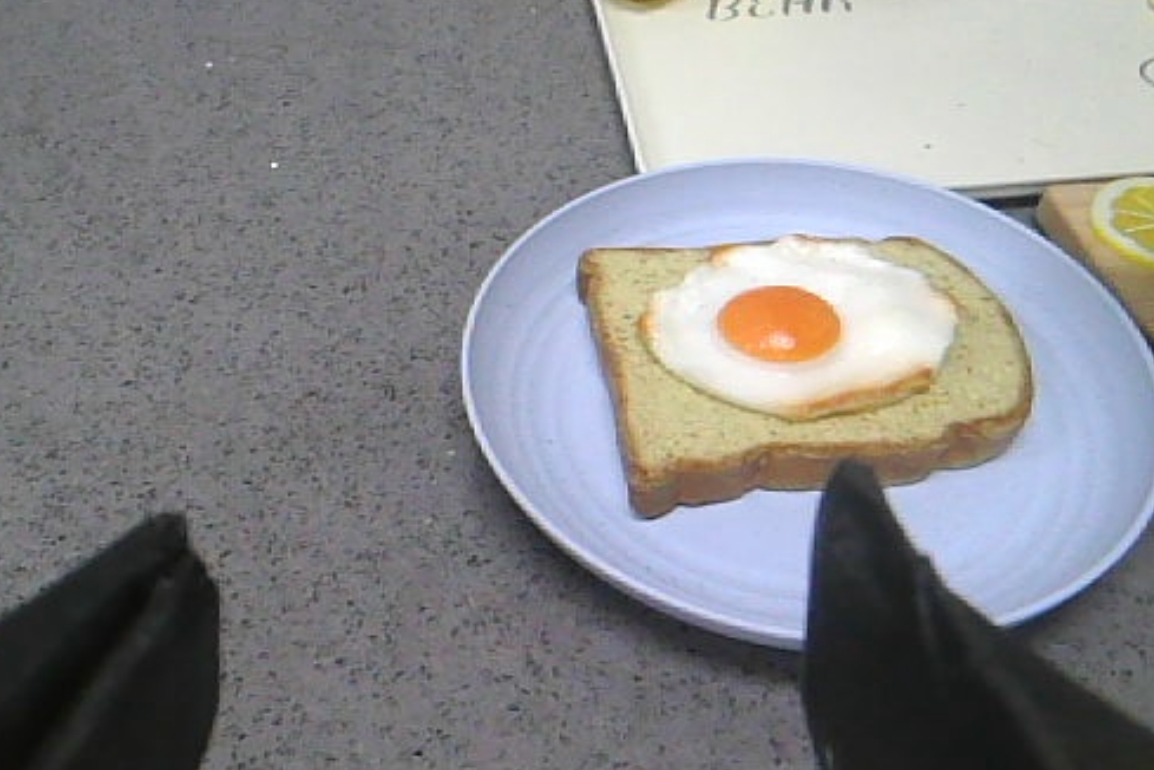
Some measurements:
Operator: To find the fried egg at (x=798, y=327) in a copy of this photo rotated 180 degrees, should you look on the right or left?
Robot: Left
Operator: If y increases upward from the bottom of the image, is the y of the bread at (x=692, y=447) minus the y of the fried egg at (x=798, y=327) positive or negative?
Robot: Negative
